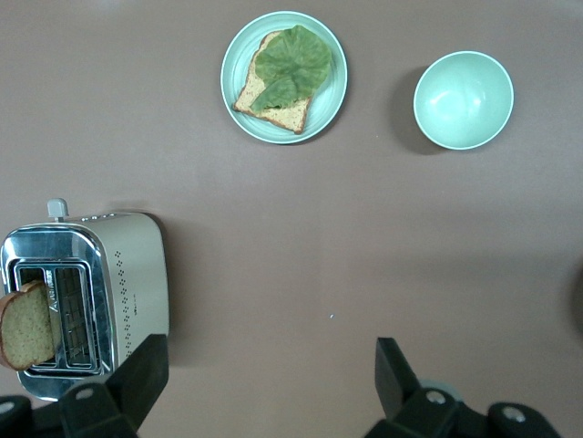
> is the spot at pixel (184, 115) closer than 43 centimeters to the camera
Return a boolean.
false
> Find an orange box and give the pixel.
not in frame
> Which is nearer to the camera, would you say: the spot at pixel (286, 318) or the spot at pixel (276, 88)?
spot at pixel (276, 88)
